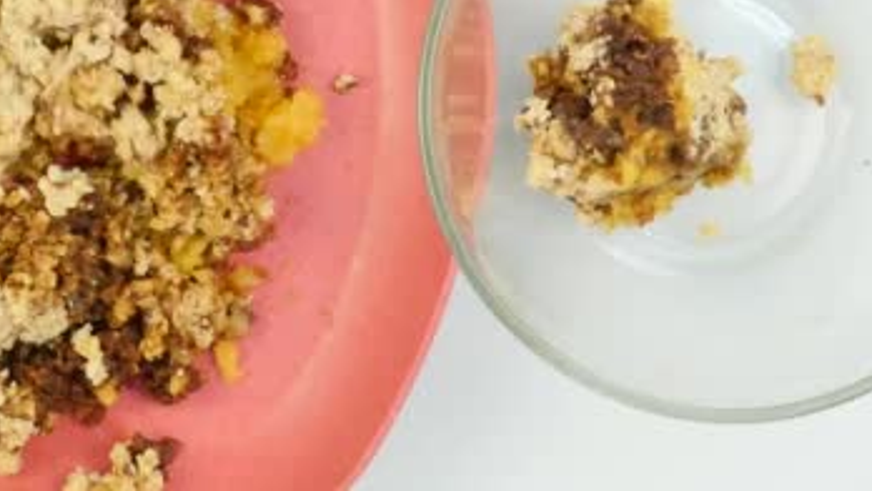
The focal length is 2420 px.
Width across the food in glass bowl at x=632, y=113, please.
2.7in, roughly.
